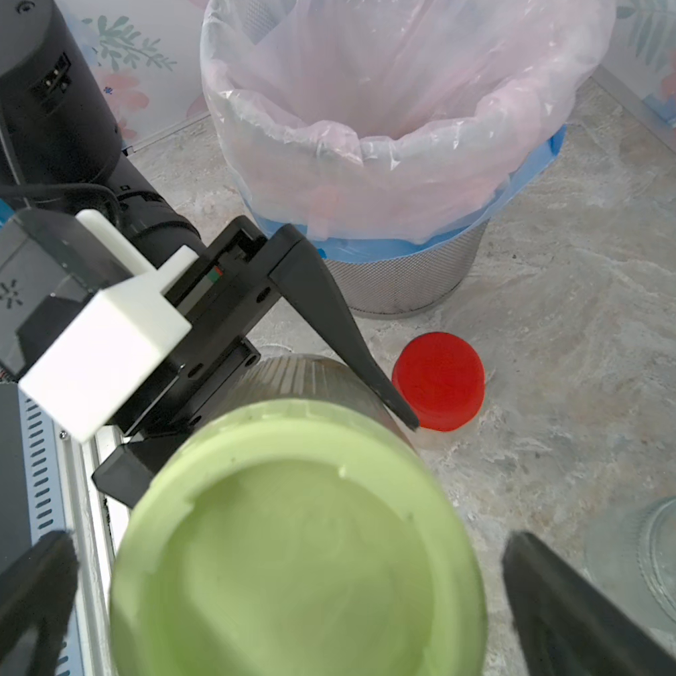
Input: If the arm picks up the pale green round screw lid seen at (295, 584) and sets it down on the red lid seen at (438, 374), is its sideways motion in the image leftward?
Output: No
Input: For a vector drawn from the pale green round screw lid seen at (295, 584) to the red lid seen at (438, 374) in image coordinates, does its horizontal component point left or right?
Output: Right
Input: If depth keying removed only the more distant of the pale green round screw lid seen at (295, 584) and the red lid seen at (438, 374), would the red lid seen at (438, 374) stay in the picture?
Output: No
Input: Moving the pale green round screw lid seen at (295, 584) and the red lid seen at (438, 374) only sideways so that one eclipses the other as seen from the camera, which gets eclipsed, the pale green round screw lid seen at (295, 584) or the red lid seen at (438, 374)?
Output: The red lid
